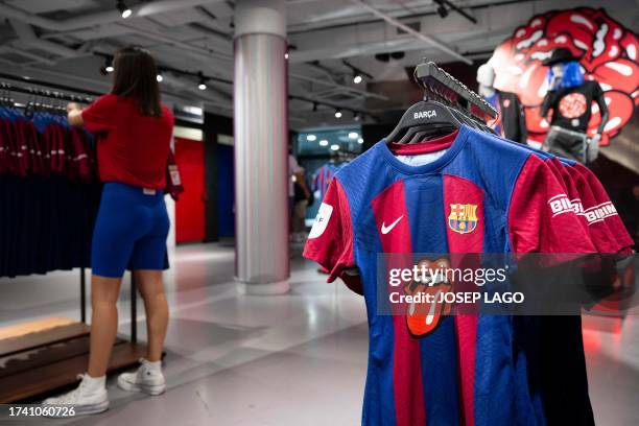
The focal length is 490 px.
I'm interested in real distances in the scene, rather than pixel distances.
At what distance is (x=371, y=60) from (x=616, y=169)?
18.2 feet

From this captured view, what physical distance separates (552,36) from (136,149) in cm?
452

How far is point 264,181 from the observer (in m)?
5.16

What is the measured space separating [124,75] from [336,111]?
9.38 m

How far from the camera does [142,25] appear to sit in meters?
6.40

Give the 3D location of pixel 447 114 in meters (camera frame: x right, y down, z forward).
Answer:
(0.32, -0.25, 1.24)

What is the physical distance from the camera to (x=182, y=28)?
7.02 meters

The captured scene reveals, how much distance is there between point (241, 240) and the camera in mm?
5238

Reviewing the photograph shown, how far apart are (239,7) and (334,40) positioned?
2392 millimetres

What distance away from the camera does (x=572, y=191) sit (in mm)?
1080

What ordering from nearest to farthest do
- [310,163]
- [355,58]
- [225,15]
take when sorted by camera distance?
1. [225,15]
2. [355,58]
3. [310,163]

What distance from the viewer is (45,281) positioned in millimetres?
5957

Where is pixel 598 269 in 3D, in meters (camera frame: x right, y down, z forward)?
(0.59, 0.12, 1.04)

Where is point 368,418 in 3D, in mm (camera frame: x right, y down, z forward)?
(117, 494, 1181)

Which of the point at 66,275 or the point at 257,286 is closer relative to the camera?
the point at 257,286

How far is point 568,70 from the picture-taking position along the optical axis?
4.04m

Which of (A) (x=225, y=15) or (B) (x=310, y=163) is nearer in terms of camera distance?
(A) (x=225, y=15)

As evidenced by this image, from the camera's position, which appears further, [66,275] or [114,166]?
[66,275]

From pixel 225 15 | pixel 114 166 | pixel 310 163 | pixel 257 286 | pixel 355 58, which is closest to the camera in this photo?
pixel 114 166

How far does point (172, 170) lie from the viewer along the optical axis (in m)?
2.94

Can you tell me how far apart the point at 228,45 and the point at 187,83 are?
215 cm

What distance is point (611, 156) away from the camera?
4707 millimetres

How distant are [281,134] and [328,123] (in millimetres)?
8392
